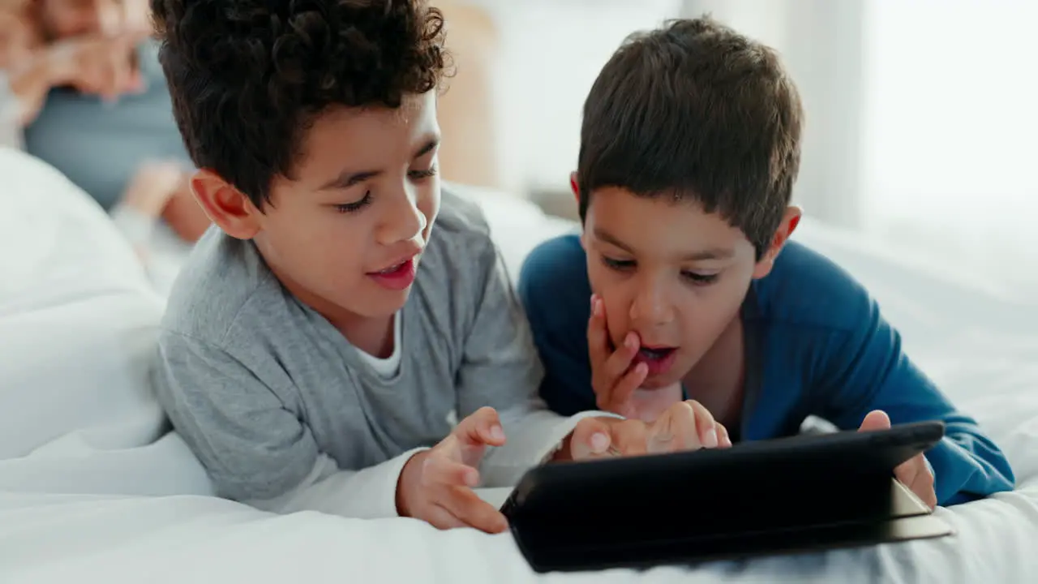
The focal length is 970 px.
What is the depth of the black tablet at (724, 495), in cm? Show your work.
Edges: (509, 496), (931, 447)
Actual span ≈ 29.4 cm
Span in the image = √((931 - 509)² + (496 - 447)²) = 425 px
Distance from the camera = focal length · actual span / span in the image = 970 · 29.4 / 425 = 67.1 cm
